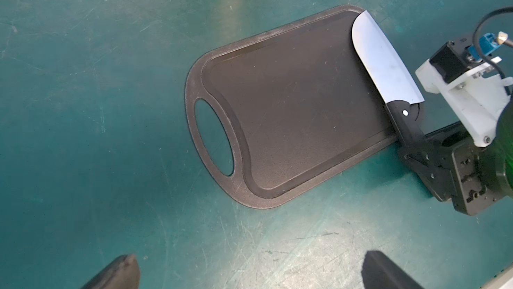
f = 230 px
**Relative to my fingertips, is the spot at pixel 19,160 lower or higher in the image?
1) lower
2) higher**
2) higher

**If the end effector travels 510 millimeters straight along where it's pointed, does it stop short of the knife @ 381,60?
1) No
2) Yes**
1) No

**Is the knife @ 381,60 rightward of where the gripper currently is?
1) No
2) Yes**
2) Yes

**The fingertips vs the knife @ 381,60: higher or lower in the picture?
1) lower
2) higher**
1) lower

